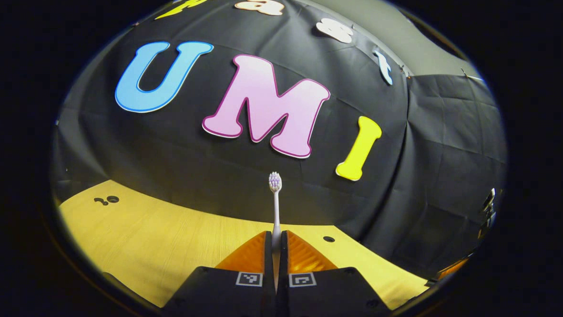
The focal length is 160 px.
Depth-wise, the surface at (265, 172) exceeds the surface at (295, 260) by 0.410 m.
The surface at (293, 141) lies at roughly 0.494 m from the camera.
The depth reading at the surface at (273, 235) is 0.124 m.
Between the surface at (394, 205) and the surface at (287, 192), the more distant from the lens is the surface at (394, 205).
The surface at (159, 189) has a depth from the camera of 0.393 m.
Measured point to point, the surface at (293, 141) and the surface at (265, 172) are 0.149 m apart.
